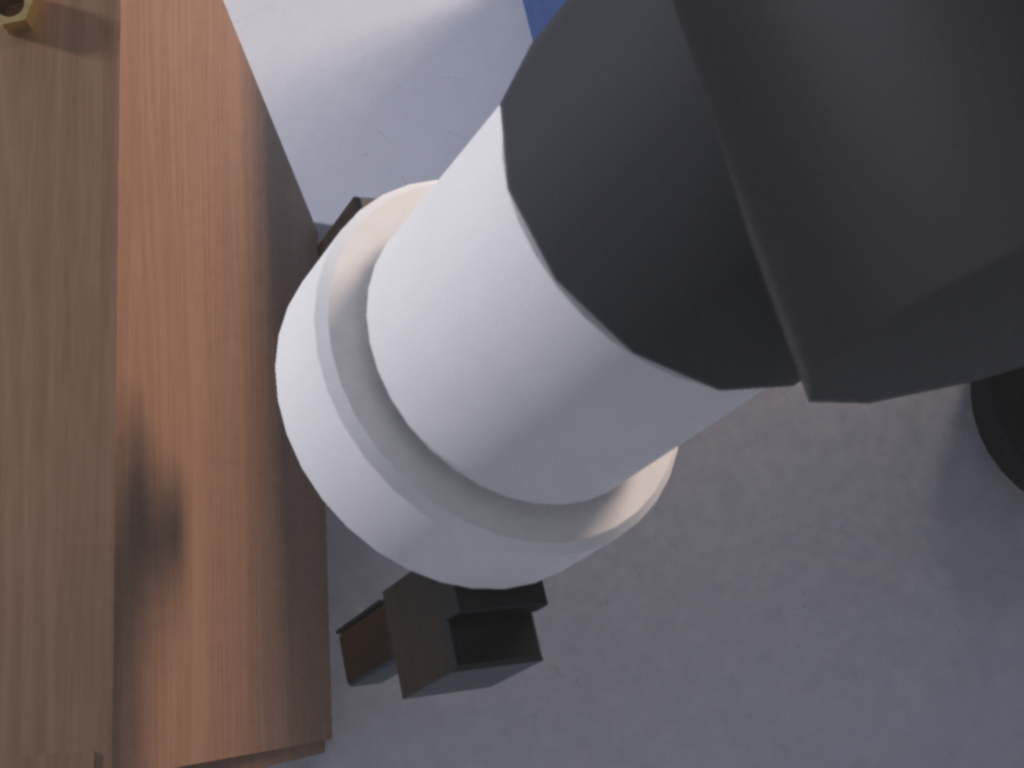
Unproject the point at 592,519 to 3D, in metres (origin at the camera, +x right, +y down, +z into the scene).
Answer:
(0.015, 0.026, 0.245)

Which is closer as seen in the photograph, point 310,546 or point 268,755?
point 268,755

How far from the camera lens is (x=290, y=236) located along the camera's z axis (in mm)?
558

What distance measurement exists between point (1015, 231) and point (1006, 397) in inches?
20.31

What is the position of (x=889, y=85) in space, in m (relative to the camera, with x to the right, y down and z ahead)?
(0.036, -0.028, 0.121)

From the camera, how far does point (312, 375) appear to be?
23.5 cm

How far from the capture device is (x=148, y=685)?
296mm

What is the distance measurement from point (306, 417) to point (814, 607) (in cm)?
42.1

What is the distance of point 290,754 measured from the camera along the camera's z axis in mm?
498

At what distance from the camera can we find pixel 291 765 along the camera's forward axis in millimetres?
588

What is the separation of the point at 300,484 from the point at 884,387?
402 mm

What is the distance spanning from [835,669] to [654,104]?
0.485 m

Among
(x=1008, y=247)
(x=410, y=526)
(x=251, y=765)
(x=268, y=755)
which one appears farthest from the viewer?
(x=268, y=755)

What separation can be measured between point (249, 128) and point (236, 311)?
3.31 inches

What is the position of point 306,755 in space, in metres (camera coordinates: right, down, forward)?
(-0.086, 0.155, 0.536)

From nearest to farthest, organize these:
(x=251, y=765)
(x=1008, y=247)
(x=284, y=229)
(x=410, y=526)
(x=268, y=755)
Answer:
(x=1008, y=247) → (x=410, y=526) → (x=251, y=765) → (x=268, y=755) → (x=284, y=229)

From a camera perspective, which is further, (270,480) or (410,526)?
(270,480)

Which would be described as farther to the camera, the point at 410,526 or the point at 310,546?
the point at 310,546

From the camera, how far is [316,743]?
565 mm

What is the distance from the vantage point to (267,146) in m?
0.511

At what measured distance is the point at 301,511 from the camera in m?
0.541

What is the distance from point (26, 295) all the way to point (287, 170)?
0.281 m

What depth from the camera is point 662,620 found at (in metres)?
0.604
